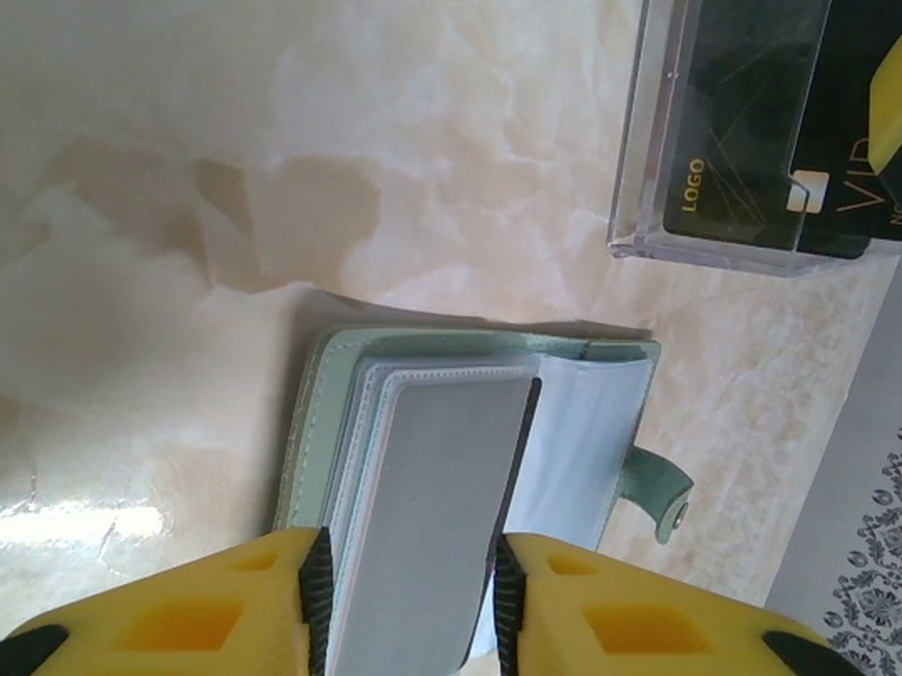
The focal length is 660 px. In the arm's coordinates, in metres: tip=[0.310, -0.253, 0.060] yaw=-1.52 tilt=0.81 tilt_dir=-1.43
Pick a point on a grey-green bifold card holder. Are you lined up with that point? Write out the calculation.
Grey-green bifold card holder: at (440, 440)
Going straight down, the gripper lands at: (239, 439)
Offset right in the picture ≈ 0.040 m
Offset up in the picture ≈ -0.012 m
Picture right, in the arm's axes = (cos(yaw), sin(yaw)) = (cos(-1.52), sin(-1.52)) = (0.051, -0.999)
Picture up, in the arm's axes = (-sin(yaw), cos(yaw)) = (0.999, 0.051)
Move = offset right × picture right + offset up × picture up = 0.040 × (0.051, -0.999) + (-0.012) × (0.999, 0.051) = (-0.010, -0.041) m
New position = tip + move = (0.310, -0.253) + (-0.010, -0.041) = (0.300, -0.294) m
Length of the move = √((-0.010)² + (-0.041)²) = 0.042 m
Lined up (within 0.02 m)? 0.042 ≥ 0.02, so no
